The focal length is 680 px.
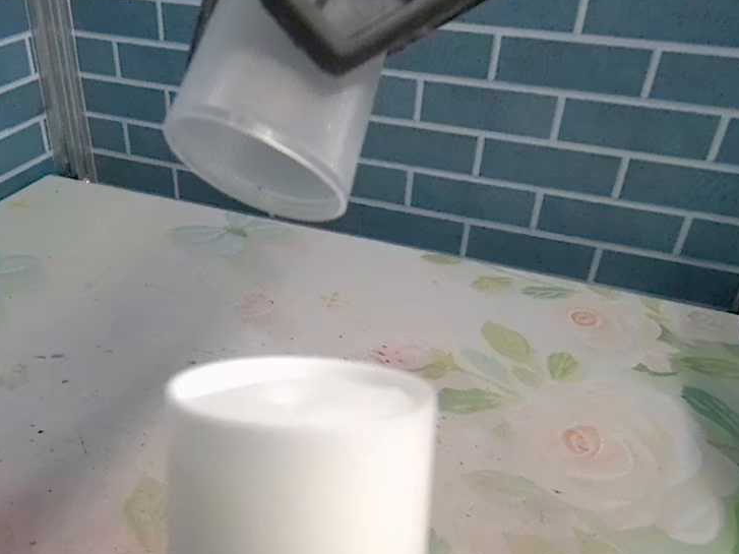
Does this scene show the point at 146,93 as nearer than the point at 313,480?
No

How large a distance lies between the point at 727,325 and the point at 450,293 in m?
0.219

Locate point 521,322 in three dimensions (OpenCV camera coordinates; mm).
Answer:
(118, 40, 571)

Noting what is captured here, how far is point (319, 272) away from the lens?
0.615 metres

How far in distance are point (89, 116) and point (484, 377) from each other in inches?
21.86

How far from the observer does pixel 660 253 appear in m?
0.669

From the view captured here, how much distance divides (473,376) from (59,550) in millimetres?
299

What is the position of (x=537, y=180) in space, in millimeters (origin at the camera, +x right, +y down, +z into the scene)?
(148, -76, 676)

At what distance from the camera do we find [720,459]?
0.455 m

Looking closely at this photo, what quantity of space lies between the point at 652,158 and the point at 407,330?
26.4 cm

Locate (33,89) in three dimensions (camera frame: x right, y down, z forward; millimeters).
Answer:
(-376, -189, 744)

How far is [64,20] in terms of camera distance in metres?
0.740

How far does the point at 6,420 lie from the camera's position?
417mm

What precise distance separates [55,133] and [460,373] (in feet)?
1.838

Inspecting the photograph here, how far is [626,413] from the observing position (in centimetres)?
48.5

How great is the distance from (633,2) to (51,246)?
0.528 meters

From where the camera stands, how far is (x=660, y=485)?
42.9 centimetres

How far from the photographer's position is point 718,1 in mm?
583

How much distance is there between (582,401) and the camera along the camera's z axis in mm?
490
